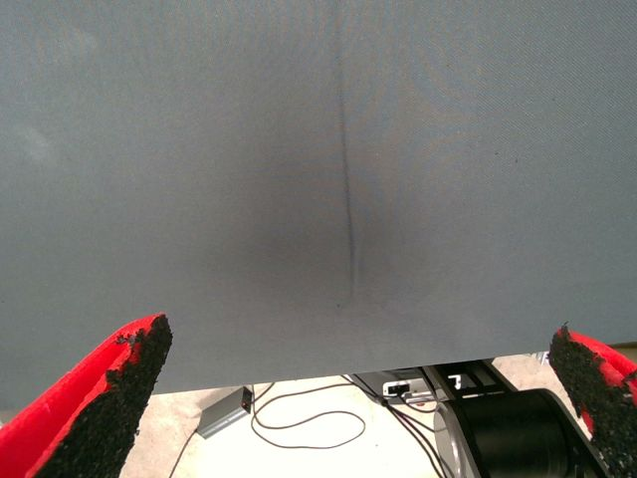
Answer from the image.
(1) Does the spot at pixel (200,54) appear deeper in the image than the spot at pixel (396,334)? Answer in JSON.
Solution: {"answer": false}
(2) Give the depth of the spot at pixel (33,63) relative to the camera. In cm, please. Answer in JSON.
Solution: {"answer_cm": 20.0}
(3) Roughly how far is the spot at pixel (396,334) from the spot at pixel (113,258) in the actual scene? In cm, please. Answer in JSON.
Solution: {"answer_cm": 19.8}
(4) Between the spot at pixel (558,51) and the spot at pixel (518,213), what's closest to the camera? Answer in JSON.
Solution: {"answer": "spot at pixel (558,51)"}
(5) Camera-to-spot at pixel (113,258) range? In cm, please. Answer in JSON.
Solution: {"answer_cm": 24.4}
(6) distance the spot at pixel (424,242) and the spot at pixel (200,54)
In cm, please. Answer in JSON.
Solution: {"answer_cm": 17.2}
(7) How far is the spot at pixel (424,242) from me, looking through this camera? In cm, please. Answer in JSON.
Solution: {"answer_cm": 25.6}
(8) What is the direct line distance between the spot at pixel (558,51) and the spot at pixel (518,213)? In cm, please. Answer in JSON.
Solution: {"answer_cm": 9.6}
